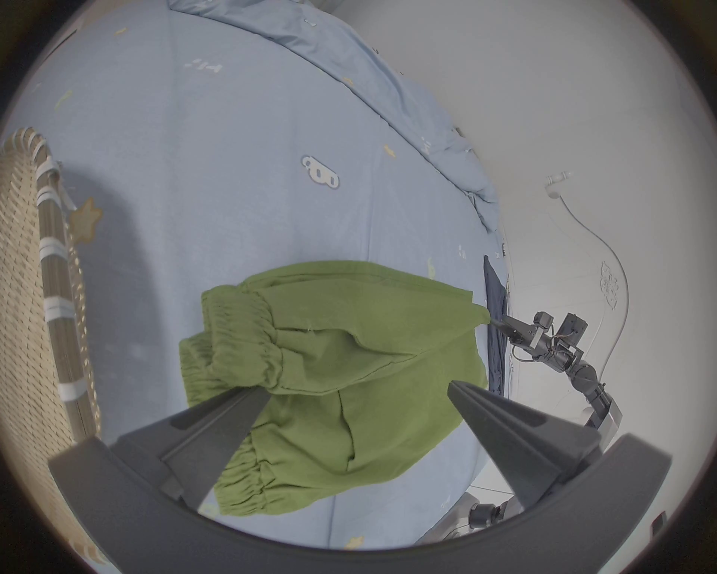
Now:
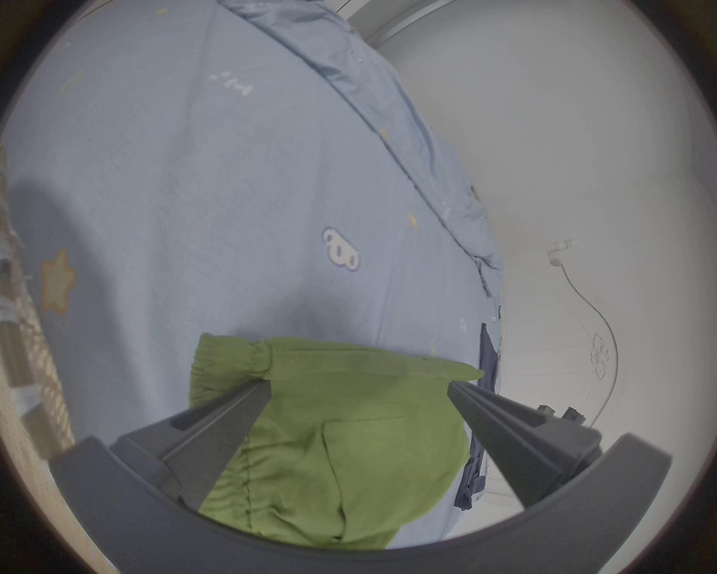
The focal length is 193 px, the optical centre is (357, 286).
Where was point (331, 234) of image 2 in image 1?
[309, 160]
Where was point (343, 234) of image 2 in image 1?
[320, 160]
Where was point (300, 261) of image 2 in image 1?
[283, 180]
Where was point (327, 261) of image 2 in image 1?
[308, 180]
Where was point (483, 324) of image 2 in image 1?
[485, 256]
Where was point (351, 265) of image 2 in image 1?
[331, 184]
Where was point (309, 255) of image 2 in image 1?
[291, 176]
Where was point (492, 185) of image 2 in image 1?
[478, 125]
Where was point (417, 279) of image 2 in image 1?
[402, 202]
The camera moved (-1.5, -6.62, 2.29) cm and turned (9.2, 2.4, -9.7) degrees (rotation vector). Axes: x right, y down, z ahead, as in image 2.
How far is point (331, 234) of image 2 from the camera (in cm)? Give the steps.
Same point in image 1: (309, 160)
Lens distortion: too large to triangulate
Estimated depth ≈ 18.7 cm
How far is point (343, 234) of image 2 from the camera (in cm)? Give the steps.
Same point in image 1: (320, 160)
Lens distortion: too large to triangulate
Estimated depth ≈ 20.0 cm
